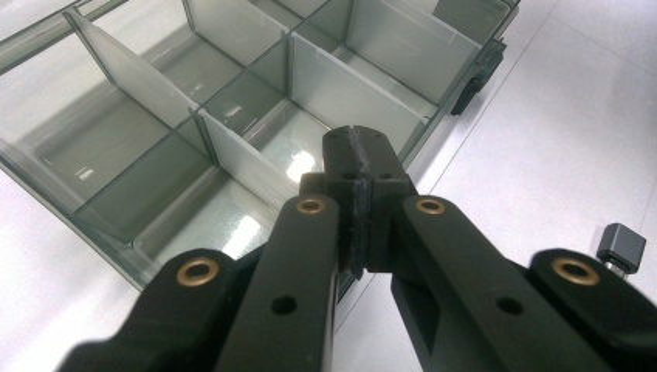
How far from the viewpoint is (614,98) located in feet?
0.64

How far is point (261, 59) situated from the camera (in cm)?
12.5

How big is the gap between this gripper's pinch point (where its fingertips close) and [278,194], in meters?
0.03

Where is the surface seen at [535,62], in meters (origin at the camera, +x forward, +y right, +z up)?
(0.199, 0.123, 0.074)

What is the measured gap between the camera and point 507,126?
0.18 m

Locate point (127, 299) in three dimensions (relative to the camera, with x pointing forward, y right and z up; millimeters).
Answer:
(124, -74, -42)

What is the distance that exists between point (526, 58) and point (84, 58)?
0.787 ft

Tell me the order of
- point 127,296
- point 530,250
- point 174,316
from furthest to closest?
point 530,250
point 127,296
point 174,316

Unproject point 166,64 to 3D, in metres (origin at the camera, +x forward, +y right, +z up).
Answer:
(0.166, -0.081, 0.061)

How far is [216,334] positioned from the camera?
0.159 ft

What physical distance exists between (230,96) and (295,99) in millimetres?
45

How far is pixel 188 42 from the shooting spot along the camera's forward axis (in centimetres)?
17.2

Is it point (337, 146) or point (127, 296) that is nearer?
point (337, 146)

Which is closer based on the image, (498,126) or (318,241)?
(318,241)

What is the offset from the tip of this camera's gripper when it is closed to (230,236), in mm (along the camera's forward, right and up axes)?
(29, -45, -25)

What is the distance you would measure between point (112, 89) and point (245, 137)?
0.223 ft

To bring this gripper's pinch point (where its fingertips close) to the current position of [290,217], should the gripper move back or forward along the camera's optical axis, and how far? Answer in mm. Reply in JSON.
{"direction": "back", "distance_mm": 40}

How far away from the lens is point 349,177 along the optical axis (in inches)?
3.24

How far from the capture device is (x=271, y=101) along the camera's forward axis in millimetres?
155

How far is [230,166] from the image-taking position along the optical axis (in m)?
0.14

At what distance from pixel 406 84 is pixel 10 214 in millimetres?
184

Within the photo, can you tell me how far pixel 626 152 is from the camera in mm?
180

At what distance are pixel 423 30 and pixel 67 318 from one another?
0.589 ft

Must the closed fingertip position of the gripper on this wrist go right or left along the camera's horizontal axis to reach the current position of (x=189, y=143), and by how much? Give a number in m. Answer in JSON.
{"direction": "left", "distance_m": 0.054}

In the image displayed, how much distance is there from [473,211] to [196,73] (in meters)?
0.15

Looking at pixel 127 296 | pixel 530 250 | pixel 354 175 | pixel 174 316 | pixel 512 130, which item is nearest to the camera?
pixel 174 316

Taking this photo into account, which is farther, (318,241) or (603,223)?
(603,223)
